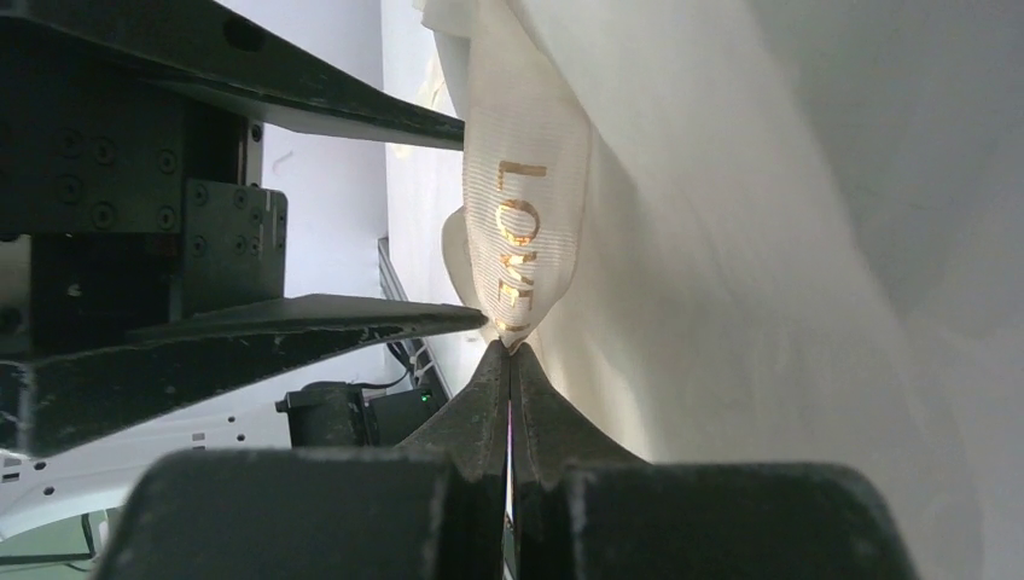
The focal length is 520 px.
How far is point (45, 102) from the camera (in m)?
0.106
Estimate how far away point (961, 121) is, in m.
0.097
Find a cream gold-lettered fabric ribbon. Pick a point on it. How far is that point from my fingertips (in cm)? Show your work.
Where the fingertips would meet: at (510, 349), depth ≈ 14.9 cm
Cream gold-lettered fabric ribbon: at (528, 123), depth ≈ 11.4 cm
Forward = object depth − fingertip depth = 11.4 − 14.9 = -3.5 cm
Right of the fingertips ≈ 0.4 cm
Down from the fingertips ≈ -5.3 cm
Distance = √(forward² + right² + down²) = √((-3.5)² + 0.4² + (-5.3)²) = 6.4 cm
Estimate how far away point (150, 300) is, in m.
0.146
